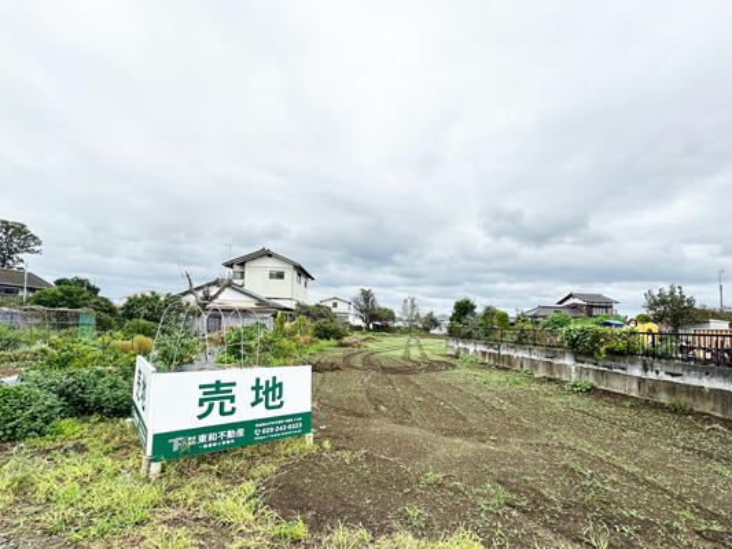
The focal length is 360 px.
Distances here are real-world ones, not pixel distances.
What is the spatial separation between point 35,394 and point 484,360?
1199 cm

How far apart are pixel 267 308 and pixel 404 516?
20203 mm

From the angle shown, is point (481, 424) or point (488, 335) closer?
point (481, 424)

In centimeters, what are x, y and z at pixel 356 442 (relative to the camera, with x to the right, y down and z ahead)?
(-11, 202, 429)

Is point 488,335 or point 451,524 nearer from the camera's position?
point 451,524

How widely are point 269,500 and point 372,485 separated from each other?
884 mm

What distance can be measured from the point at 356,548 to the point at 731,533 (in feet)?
8.93

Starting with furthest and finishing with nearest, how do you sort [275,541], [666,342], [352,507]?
[666,342], [352,507], [275,541]

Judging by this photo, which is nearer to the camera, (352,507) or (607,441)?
(352,507)

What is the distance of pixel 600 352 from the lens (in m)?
7.59

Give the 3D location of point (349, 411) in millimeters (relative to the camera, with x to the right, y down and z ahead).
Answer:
(-265, 2271, 5927)

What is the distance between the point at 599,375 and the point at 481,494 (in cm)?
633

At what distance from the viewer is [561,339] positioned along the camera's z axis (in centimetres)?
950

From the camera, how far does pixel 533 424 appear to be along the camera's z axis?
5296 mm

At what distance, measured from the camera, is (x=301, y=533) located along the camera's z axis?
2.45 m

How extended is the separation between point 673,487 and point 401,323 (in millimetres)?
40370

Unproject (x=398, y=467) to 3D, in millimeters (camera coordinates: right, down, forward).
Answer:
(333, 1931, 3570)

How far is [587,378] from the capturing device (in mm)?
8144

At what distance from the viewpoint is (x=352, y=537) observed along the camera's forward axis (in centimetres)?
244

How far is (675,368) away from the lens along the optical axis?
245 inches

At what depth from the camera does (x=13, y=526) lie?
259 cm

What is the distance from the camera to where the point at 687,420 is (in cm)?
547

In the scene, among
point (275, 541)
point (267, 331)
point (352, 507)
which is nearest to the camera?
point (275, 541)
